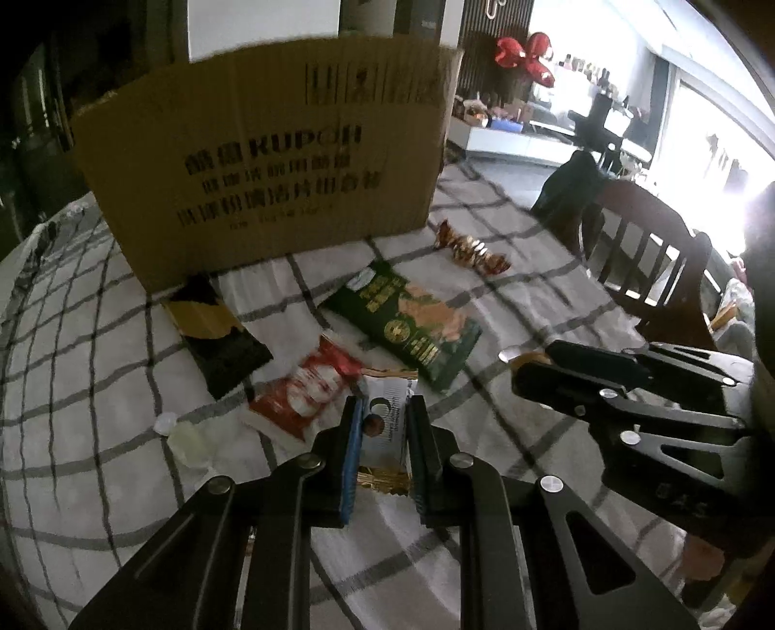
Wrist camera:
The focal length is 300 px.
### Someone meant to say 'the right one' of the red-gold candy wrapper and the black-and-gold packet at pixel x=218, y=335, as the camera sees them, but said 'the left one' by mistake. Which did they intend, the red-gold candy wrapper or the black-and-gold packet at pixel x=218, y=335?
The red-gold candy wrapper.

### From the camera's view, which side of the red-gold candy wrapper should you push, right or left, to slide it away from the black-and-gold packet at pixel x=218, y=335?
Left.

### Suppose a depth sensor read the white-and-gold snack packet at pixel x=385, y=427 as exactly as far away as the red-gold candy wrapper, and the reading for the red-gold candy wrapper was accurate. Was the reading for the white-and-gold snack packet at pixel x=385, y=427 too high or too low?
Too high.

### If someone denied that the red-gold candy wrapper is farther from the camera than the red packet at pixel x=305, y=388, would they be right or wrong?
Wrong.

